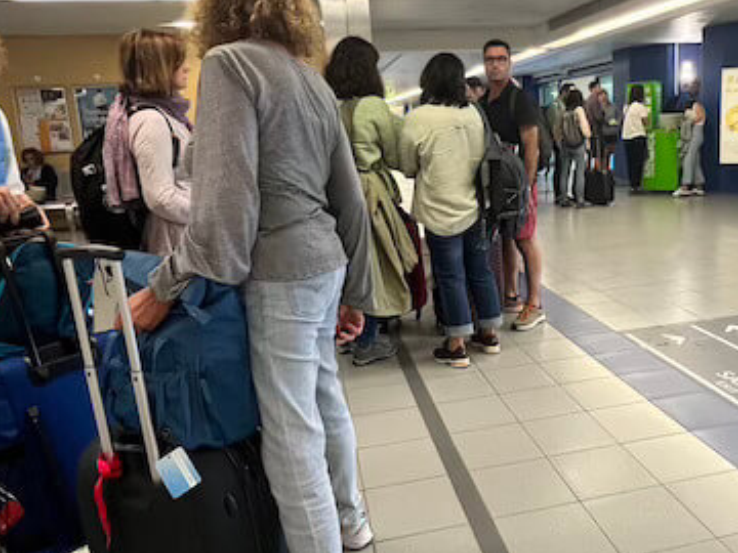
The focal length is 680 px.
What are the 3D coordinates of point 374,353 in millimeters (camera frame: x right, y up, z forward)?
(49, -425, 3850)

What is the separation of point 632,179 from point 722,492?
953 centimetres

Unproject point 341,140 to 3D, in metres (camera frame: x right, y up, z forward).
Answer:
(-0.06, 0.32, 1.57)

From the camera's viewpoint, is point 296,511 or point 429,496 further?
point 429,496

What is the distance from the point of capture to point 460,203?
3.39 meters

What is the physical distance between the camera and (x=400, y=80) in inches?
944

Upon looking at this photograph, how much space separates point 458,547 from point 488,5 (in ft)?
31.8

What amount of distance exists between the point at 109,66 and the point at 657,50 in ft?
30.1

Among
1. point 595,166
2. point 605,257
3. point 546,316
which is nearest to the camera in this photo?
point 546,316

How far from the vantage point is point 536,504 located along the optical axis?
2268mm

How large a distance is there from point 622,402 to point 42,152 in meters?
9.90

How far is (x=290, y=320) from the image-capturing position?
1473 mm

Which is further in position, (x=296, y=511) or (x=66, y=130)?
(x=66, y=130)

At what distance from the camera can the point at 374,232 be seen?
3.38 metres

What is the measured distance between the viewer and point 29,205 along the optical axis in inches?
78.8

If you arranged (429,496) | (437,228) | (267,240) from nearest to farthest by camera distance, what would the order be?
(267,240) → (429,496) → (437,228)

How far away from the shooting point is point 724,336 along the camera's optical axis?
12.1ft

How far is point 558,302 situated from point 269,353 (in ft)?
11.7

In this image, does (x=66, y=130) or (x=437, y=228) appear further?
(x=66, y=130)

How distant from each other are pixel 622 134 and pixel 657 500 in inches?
395

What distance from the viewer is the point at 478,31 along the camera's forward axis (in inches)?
490

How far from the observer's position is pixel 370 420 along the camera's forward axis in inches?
121

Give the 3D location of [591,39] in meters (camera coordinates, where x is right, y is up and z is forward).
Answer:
(3.68, 3.91, 10.60)
